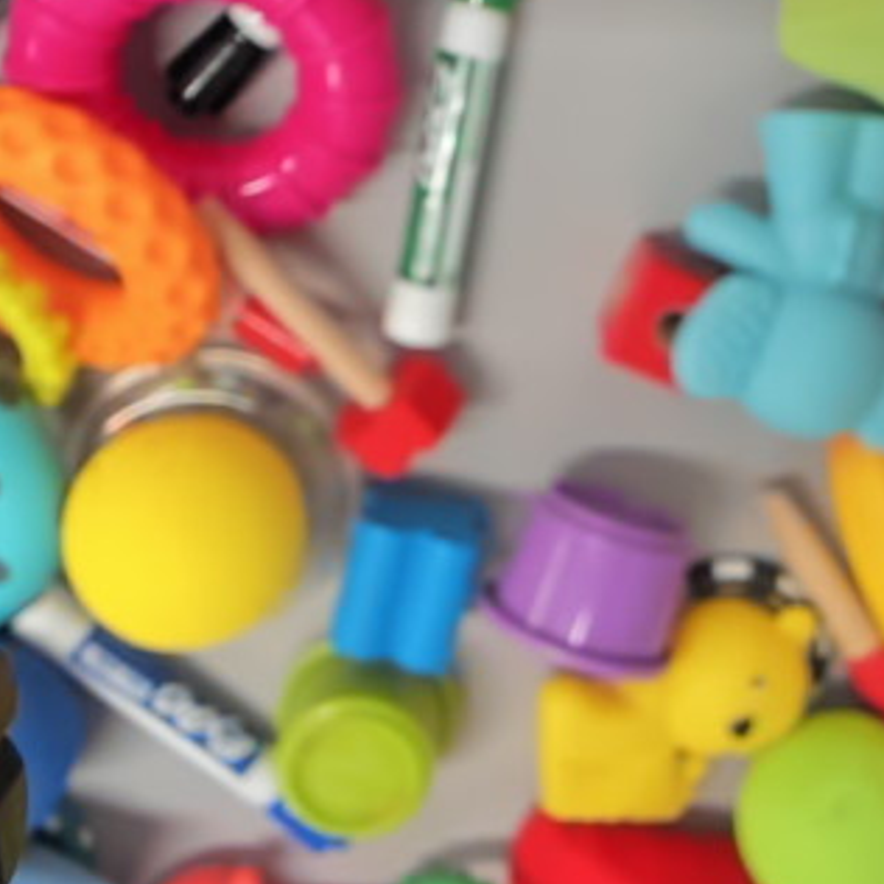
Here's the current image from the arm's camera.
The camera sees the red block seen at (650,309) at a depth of 0.379 m.
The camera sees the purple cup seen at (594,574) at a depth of 0.386 m.
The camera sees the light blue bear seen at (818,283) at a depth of 0.369 m.
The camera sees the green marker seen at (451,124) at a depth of 0.377 m.
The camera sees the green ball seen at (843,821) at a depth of 0.399 m.
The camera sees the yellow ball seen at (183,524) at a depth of 0.363 m.
